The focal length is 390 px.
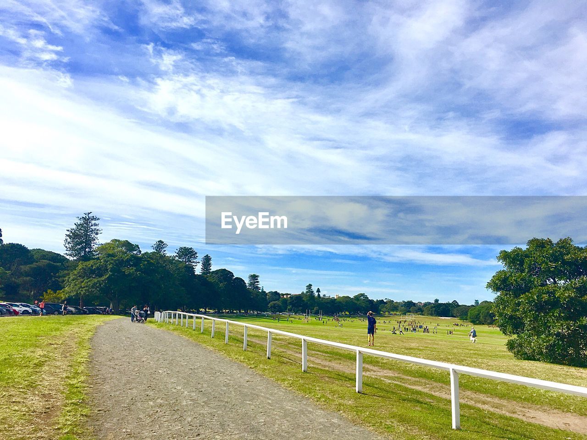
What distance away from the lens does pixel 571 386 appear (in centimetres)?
541

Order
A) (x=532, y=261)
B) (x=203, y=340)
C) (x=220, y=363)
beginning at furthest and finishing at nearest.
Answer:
(x=532, y=261)
(x=203, y=340)
(x=220, y=363)

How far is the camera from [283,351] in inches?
661

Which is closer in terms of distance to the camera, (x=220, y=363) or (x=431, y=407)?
(x=431, y=407)

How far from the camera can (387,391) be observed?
32.3ft

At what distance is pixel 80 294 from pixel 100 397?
68.2m

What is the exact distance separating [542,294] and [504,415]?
14975mm

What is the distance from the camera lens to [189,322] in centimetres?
3691

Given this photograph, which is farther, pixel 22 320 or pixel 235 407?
pixel 22 320

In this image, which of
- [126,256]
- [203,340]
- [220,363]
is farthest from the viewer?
[126,256]

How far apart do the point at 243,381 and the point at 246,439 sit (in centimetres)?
421

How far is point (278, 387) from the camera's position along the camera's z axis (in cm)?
942

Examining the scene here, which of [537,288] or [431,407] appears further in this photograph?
[537,288]

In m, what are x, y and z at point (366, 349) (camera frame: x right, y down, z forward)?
(1.79, 3.20, 9.71)

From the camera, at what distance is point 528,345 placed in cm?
2114

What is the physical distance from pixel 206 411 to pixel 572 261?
22.0 m

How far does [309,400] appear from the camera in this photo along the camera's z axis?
824cm

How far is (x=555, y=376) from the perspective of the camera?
1450 cm

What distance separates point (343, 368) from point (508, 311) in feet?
44.7

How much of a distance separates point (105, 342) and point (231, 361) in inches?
288

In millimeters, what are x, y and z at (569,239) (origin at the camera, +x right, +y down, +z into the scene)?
(15643, 1079, 22328)

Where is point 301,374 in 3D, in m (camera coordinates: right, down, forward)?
(0.23, 4.40, 11.22)

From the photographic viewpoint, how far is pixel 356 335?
31.5 metres
